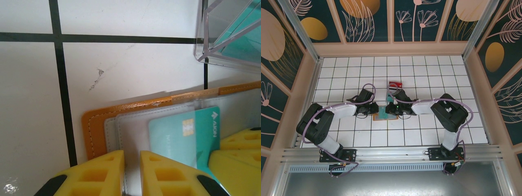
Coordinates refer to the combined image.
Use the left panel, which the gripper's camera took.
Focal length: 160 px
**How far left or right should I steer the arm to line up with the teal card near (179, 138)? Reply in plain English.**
For the fingers to line up with the teal card near (179, 138), the hand should shift 3.1 cm to the right.

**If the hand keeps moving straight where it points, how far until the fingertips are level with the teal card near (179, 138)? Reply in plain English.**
The remaining forward travel before the fingers are even with the teal card near (179, 138) is 1.3 cm.

